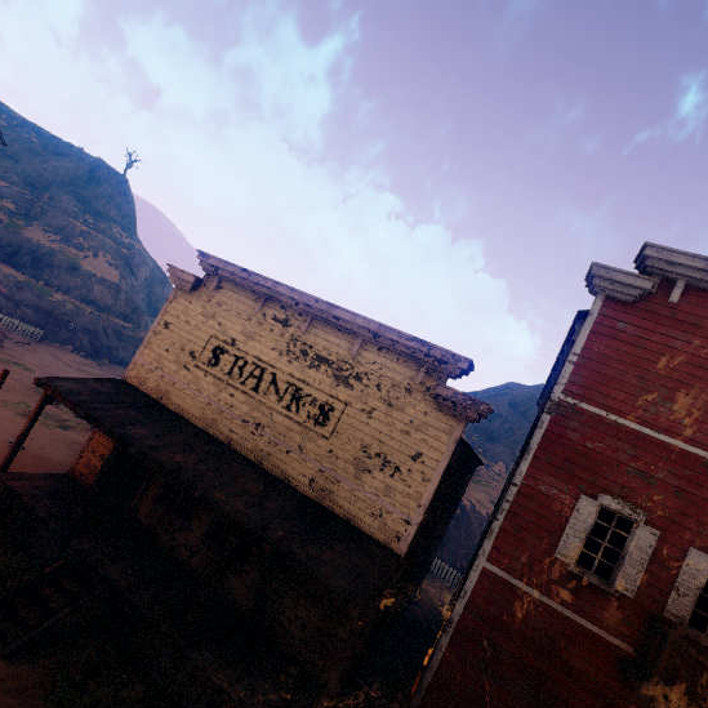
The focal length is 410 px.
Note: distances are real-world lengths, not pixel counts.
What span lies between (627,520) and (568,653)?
284cm

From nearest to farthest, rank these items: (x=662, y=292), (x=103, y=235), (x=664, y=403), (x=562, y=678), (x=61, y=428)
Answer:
1. (x=562, y=678)
2. (x=664, y=403)
3. (x=662, y=292)
4. (x=61, y=428)
5. (x=103, y=235)

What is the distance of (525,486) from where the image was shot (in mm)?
8707

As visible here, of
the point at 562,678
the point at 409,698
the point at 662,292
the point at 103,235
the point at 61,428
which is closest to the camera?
the point at 562,678

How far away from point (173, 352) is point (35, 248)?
122ft

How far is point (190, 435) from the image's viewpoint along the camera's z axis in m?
11.0

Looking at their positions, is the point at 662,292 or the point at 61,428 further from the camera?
the point at 61,428

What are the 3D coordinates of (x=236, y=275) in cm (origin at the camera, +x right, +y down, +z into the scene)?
(-352, -233, 1269)

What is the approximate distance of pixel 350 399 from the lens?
10.5 metres

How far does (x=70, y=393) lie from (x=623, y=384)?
43.3 feet

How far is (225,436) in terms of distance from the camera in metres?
11.4

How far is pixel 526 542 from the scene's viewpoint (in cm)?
839

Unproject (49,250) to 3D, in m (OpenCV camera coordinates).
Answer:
(-28.59, -9.56, 40.39)

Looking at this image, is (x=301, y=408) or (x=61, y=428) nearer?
(x=301, y=408)

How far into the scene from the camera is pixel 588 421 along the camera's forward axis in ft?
28.5

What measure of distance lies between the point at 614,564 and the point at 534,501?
6.07 feet

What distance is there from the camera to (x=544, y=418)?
29.4ft

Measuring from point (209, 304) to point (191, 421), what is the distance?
11.8ft

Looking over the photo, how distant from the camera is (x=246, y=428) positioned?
36.9 ft

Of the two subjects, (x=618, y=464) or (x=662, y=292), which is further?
(x=662, y=292)

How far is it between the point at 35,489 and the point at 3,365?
16685 mm

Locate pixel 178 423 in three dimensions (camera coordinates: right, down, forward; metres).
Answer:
(-4.83, 1.96, 11.49)

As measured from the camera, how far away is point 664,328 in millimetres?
8752
